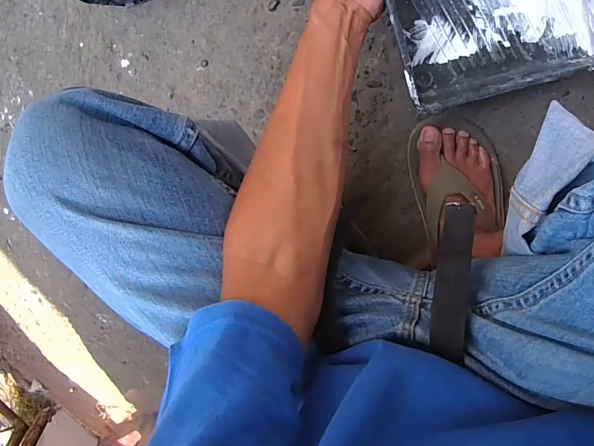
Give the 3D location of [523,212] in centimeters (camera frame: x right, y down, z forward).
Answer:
(15.1, -0.7, 24.3)

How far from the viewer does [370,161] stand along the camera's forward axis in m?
0.518

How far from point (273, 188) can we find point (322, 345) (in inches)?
4.67

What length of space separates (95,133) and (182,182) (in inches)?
2.62

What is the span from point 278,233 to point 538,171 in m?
0.191

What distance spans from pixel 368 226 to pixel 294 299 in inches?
12.71

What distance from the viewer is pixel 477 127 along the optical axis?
0.456m

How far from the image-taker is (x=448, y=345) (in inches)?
9.68

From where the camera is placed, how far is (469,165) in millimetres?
456

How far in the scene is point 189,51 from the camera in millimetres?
499

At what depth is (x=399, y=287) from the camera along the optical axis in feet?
1.079

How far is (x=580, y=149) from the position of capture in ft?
0.724

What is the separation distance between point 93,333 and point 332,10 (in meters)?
0.779

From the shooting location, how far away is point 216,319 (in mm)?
232

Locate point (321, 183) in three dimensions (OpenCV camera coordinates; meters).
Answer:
(0.016, -0.027, 0.282)

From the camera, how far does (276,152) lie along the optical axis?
0.278m

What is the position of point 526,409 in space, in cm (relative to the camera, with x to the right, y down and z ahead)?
(14.0, 12.4, 21.4)
